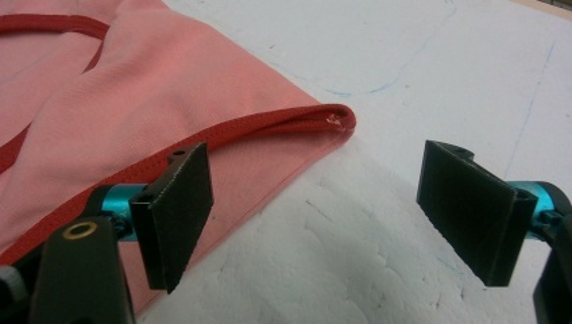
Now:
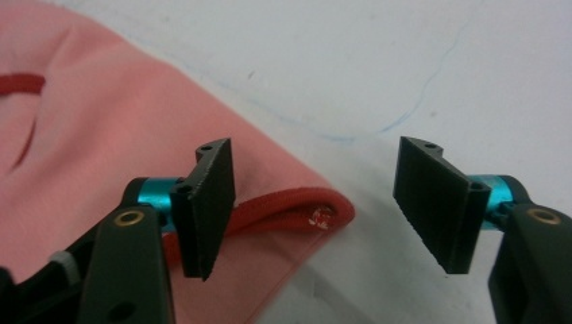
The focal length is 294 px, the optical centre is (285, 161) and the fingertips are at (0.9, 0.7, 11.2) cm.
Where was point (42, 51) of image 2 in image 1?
[106, 3]
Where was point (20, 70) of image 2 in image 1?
[81, 14]
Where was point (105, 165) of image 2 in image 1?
[157, 83]
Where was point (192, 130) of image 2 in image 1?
[227, 71]
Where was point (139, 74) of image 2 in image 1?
[187, 28]
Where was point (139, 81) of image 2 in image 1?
[188, 31]
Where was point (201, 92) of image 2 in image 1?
[235, 48]
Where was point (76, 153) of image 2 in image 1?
[137, 70]
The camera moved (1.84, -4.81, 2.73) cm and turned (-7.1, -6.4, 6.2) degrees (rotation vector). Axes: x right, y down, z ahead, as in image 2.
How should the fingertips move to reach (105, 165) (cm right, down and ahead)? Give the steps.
In image 1: (157, 83)
Lens distortion: small
Without the rotation = (157, 83) rotated by (7.1, 6.4, -6.2) degrees = (181, 60)
Shift in y = 60 − 165 = -105 px
Pixels from centre = 60 − 161 = -101 px
Depth = (focal length × move down − pixels from centre × move ahead) ÷ shift = (294 × (-4.81) − (-101) × 2.73) ÷ (-105) = (-1414.14 − (-275.73)) ÷ (-105) = -1138.41 ÷ (-105) = 10.8 cm
Right of the camera = (x − centre x) × depth ÷ focal length = (105 − 285) × 10.8 ÷ 294 = -6.6 cm
Down from the camera = (y − centre y) × depth ÷ focal length = (165 − 161) × 10.8 ÷ 294 = 0.1 cm
From the fingertips = (right, down, depth) − fingertips = (-6.6, 0.1, 10.8) − (0.9, 0.7, 11.2) = (-7.5, -0.6, -0.4) cm
Is that point where the fingertips would close? no
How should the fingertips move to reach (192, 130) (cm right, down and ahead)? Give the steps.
In image 1: (227, 71)
Lens distortion: small
Without the rotation = (227, 71) rotated by (7.1, 6.4, -6.2) degrees = (247, 37)
Shift in y = 37 − 130 = -93 px
Pixels from centre = 37 − 161 = -124 px
Depth = (focal length × move down − pixels from centre × move ahead) ÷ shift = (294 × (-4.81) − (-124) × 2.73) ÷ (-93) = (-1414.14 − (-338.52)) ÷ (-93) = -1075.62 ÷ (-93) = 11.6 cm
Right of the camera = (x − centre x) × depth ÷ focal length = (192 − 285) × 11.6 ÷ 294 = -3.7 cm
Down from the camera = (y − centre y) × depth ÷ focal length = (130 − 161) × 11.6 ÷ 294 = -1.2 cm
From the fingertips = (right, down, depth) − fingertips = (-3.7, -1.2, 11.6) − (0.9, 0.7, 11.2) = (-4.6, -1.9, 0.4) cm
Is that point where the fingertips would close? maybe
